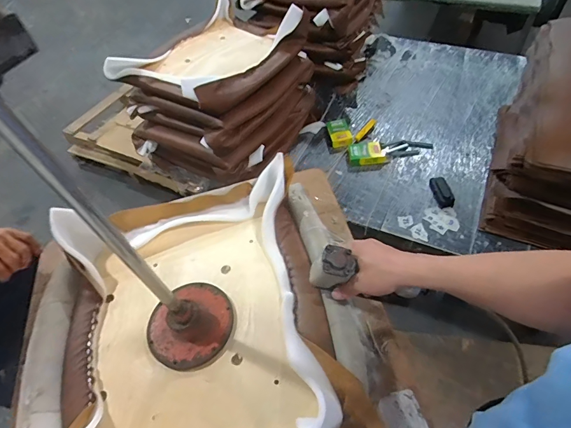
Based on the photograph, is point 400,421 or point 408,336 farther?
point 408,336

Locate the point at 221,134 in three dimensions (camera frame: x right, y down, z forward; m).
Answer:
(-0.187, -0.238, 1.113)

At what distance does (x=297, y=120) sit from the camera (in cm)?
135.2

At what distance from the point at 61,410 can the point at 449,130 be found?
4.379ft

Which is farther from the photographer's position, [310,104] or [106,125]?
[106,125]

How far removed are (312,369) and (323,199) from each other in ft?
1.290

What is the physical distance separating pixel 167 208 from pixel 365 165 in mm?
725

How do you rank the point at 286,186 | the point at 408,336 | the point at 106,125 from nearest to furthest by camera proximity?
the point at 286,186, the point at 408,336, the point at 106,125

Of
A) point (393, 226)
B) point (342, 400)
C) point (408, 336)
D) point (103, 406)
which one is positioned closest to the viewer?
point (342, 400)

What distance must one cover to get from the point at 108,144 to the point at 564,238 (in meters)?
2.336

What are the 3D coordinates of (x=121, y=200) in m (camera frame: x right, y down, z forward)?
(-1.069, -0.092, 2.514)

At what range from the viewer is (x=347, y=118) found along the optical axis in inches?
56.22

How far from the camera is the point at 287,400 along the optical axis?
583 millimetres

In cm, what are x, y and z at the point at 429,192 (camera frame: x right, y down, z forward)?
(46.7, -7.1, 117.9)

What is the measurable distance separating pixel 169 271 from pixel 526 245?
0.935 m

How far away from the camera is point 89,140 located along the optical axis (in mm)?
2356

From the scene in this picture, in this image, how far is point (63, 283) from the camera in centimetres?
74.4

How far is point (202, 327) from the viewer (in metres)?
0.646

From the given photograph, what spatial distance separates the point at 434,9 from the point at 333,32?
1226 millimetres

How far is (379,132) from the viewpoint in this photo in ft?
4.422

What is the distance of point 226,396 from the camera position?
0.601m

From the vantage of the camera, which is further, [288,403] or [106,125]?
[106,125]

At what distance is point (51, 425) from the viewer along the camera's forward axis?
23.86 inches
